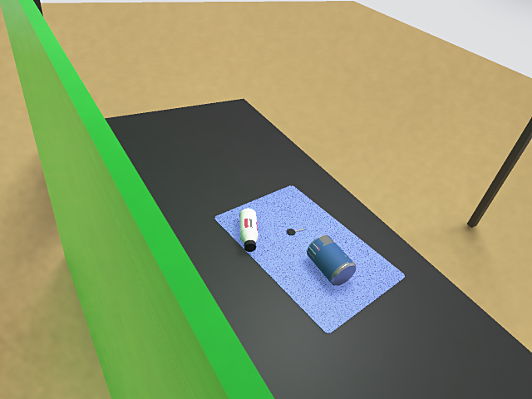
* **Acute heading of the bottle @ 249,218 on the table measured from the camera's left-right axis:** 85°
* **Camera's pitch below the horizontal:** 39°
